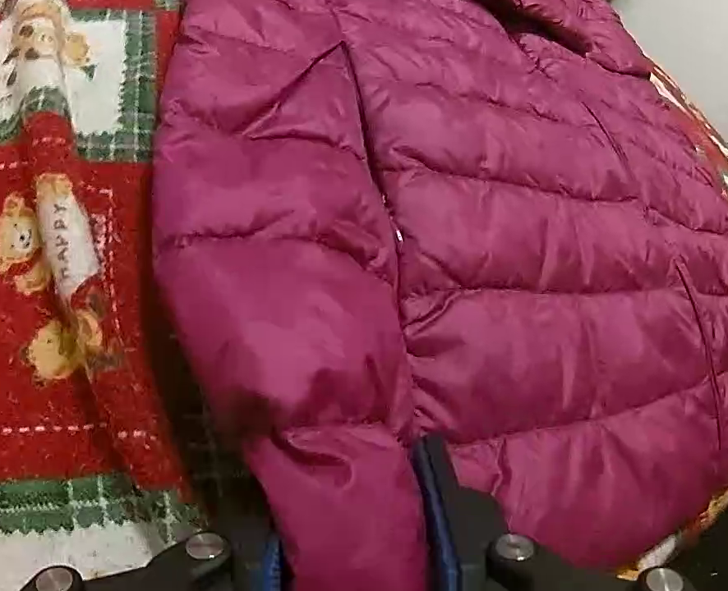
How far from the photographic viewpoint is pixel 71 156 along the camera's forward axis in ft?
0.392

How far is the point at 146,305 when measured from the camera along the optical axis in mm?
114

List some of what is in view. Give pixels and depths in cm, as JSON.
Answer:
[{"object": "magenta quilted puffer jacket", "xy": [472, 180], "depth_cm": 18.6}]

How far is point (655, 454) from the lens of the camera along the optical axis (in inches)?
6.21

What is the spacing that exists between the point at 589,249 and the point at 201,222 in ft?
0.502

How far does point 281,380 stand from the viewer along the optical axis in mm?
96

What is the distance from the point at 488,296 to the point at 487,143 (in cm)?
7.7

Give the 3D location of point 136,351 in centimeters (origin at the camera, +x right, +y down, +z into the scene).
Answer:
(-5.2, 1.3, 10.7)

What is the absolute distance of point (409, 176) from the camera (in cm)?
17.1

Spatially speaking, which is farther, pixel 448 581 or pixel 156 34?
pixel 156 34

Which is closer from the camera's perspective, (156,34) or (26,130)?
(26,130)

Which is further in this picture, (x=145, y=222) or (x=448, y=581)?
(x=145, y=222)

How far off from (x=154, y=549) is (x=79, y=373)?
1.74 inches

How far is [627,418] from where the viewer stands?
0.534 ft

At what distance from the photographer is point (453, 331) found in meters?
0.148

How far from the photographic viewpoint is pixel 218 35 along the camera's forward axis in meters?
0.163

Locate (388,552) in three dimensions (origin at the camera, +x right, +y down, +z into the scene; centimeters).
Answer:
(0.5, 4.7, 8.4)

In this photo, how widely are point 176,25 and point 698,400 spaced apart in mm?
276
